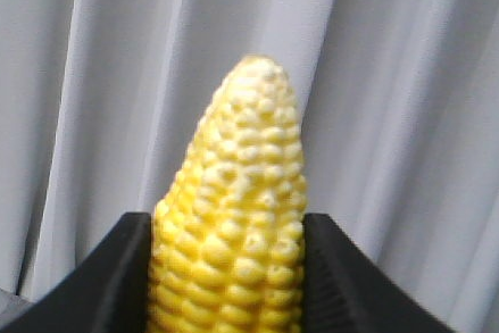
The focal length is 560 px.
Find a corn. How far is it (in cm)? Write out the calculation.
Location: (226, 273)
Endpoints: (154, 230), (301, 230)
Size in pixels = 301 − 154 = 147 px
True size ≈ 3.0 cm
Depth = focal length × true size / size in pixels = 560 × 3.0 / 147 = 11.4 cm
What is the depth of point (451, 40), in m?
0.616
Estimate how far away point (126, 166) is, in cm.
76.4
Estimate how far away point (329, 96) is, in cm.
67.1
